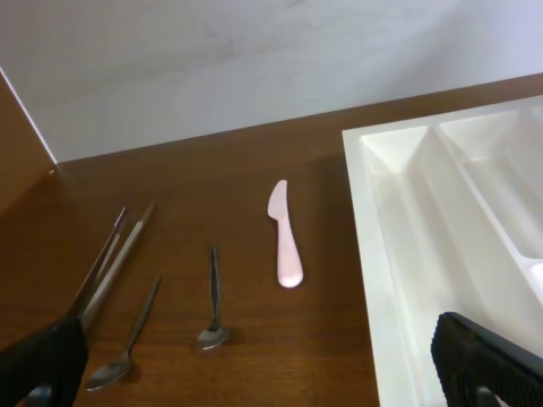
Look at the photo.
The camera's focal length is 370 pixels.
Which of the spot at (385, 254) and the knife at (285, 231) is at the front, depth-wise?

The spot at (385, 254).

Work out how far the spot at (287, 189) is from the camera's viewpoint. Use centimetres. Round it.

43 centimetres.

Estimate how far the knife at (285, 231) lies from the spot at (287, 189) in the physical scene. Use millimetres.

81 millimetres.

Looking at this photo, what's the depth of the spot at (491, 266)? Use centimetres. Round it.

25 centimetres.

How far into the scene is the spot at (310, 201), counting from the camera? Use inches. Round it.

16 inches.

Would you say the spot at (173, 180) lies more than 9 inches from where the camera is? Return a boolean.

True

